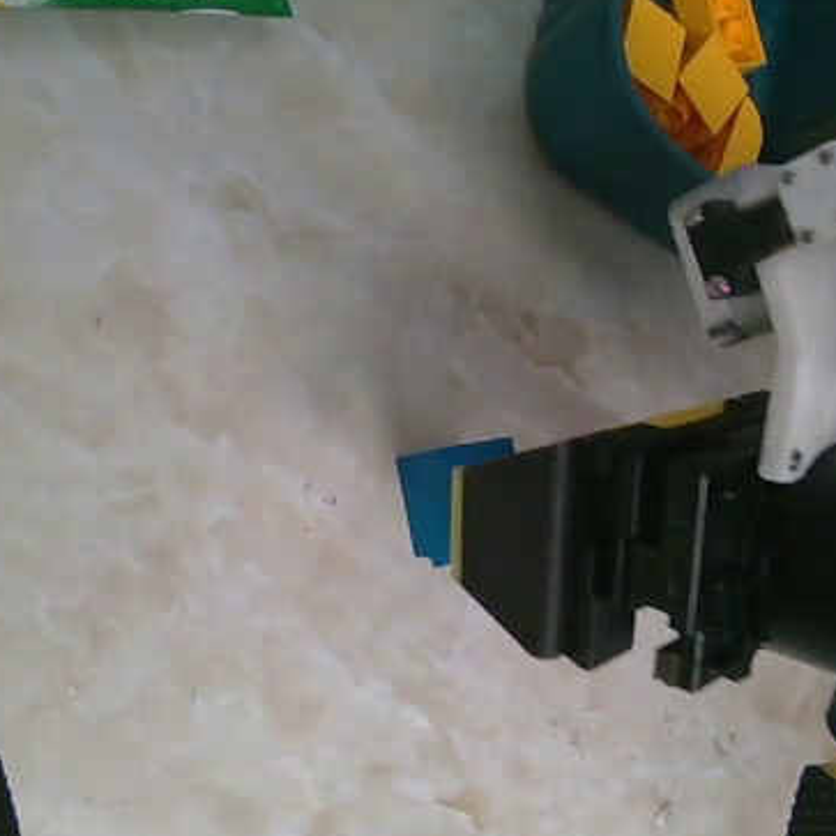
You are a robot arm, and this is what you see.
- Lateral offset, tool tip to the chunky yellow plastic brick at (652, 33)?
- 10.6 cm to the right, approximately.
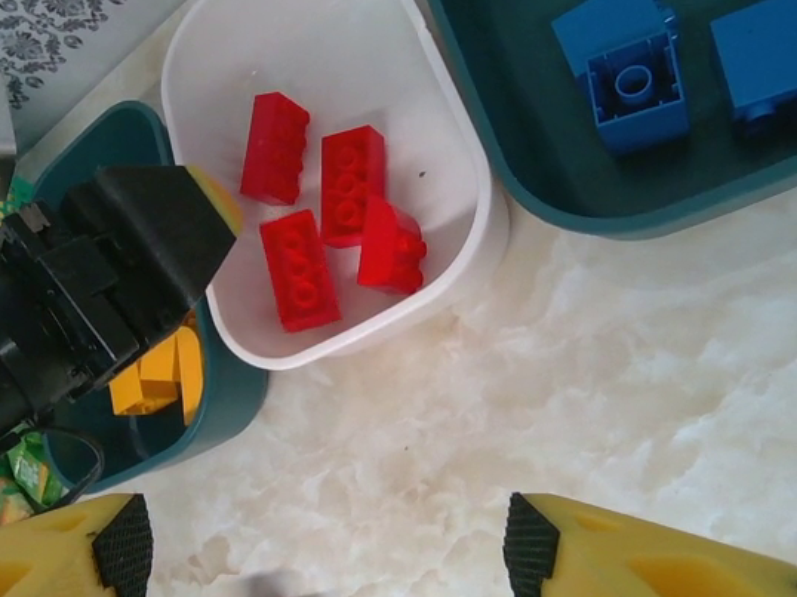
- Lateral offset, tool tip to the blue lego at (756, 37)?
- 16.2 cm to the right, approximately.
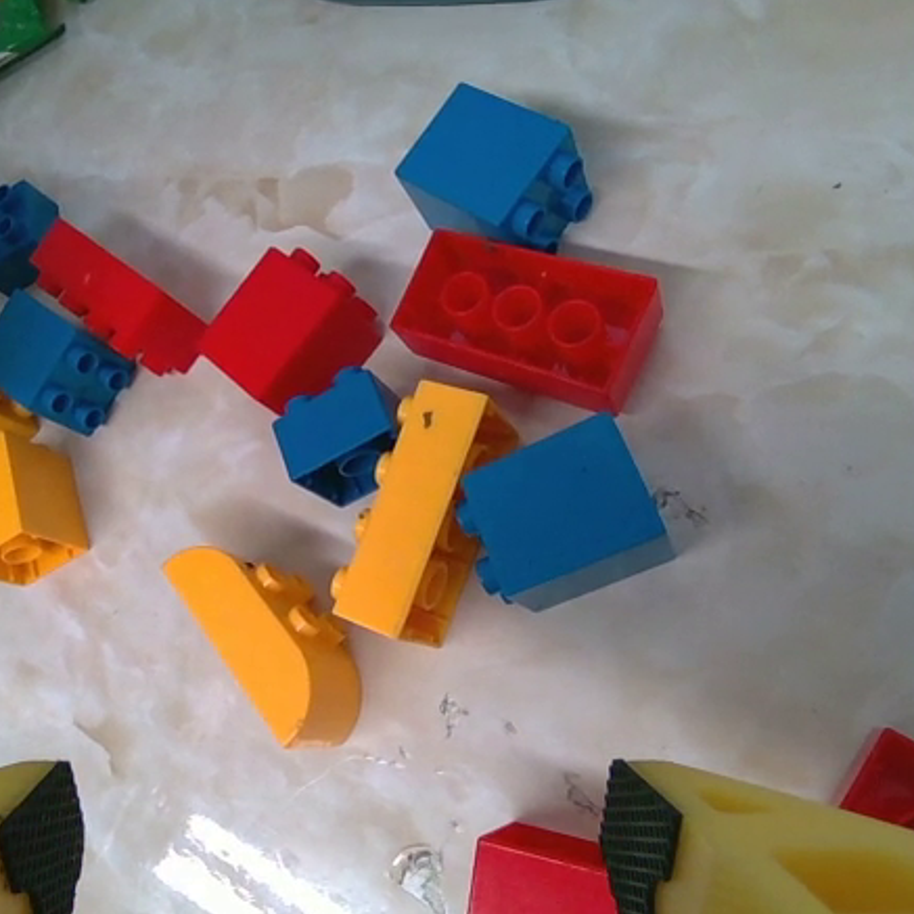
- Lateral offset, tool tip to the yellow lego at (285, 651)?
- 1.4 cm to the left, approximately.
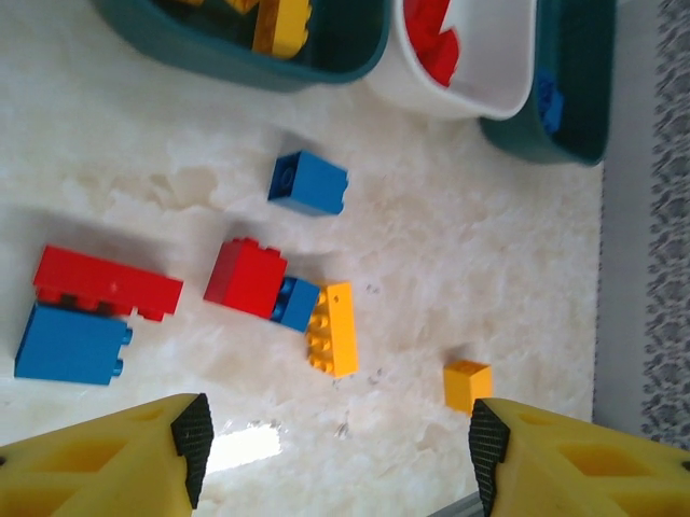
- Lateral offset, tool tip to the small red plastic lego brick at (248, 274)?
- 5.3 cm to the left, approximately.
